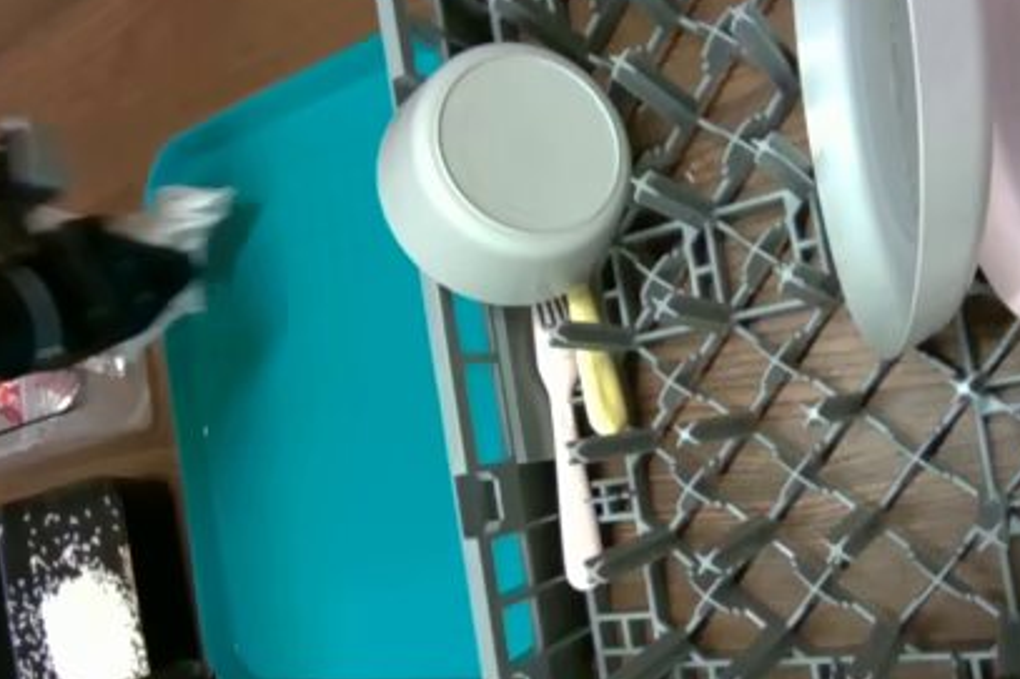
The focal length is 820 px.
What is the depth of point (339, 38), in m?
0.532
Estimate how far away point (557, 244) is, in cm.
34.9
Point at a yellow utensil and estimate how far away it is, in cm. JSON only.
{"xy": [600, 374], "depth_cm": 40.7}
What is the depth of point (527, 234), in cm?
34.3
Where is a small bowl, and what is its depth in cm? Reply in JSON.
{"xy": [504, 149], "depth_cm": 34.4}
